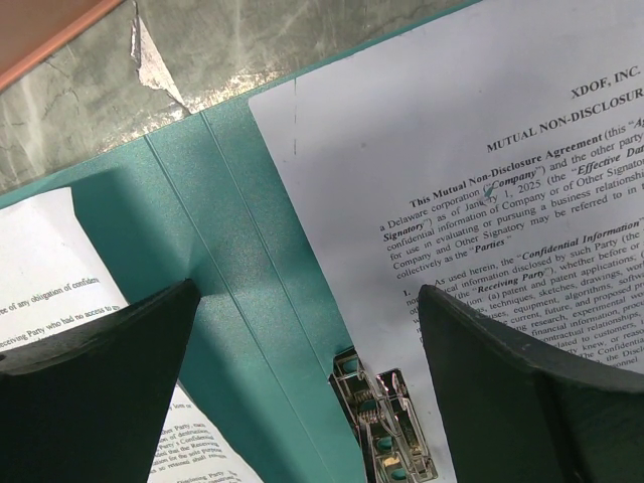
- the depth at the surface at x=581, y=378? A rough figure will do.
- The surface at x=581, y=378 lies at roughly 6 centimetres from the camera.
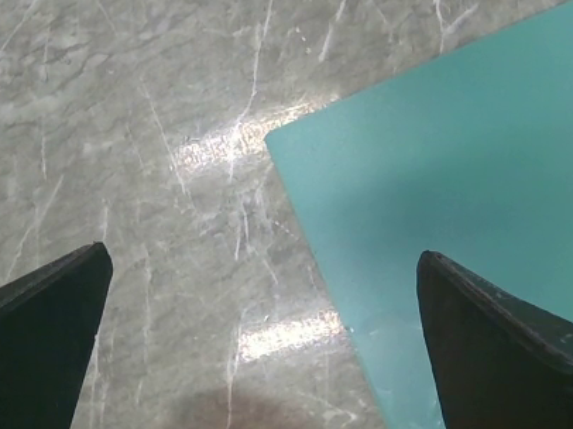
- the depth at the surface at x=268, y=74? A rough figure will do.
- The surface at x=268, y=74 lies at roughly 38 centimetres from the camera.
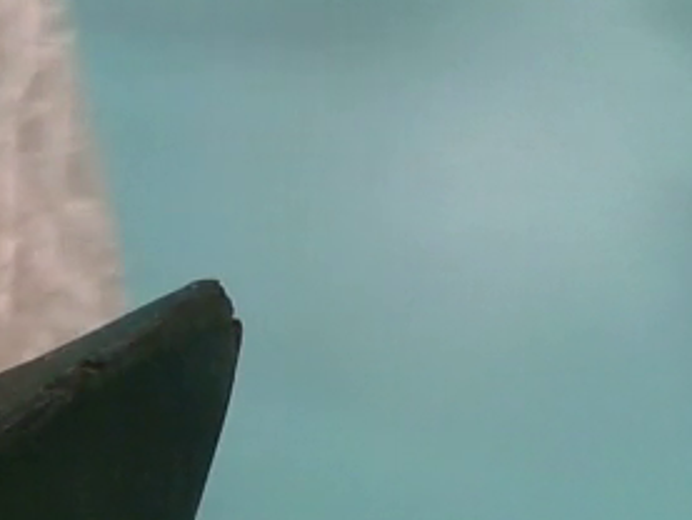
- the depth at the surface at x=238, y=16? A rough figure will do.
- The surface at x=238, y=16 lies at roughly 30 centimetres from the camera.
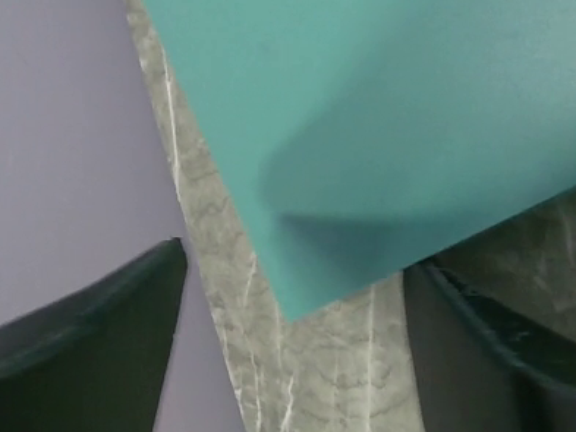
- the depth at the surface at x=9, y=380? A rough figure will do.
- The surface at x=9, y=380 lies at roughly 7 centimetres from the camera.
